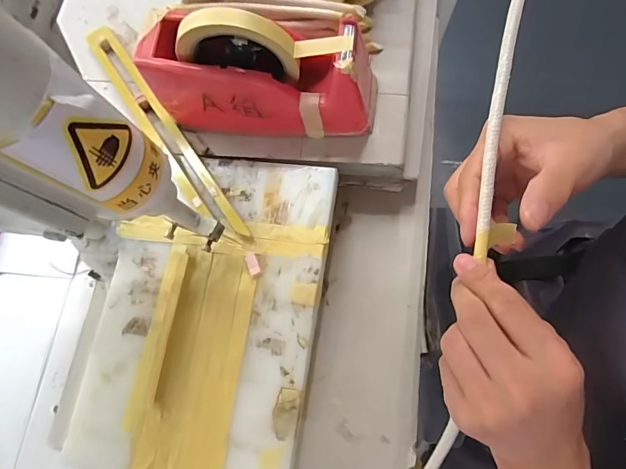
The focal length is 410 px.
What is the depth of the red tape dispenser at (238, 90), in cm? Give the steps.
Endpoints: (133, 60), (375, 80)
Real size ≈ 22.3 cm
Size in the image = sqrt((375 - 133)^2 + (80 - 60)^2) = 243 px
Depth = focal length * real size / size in the image = 410 * 22.3 / 243 = 37.6 cm
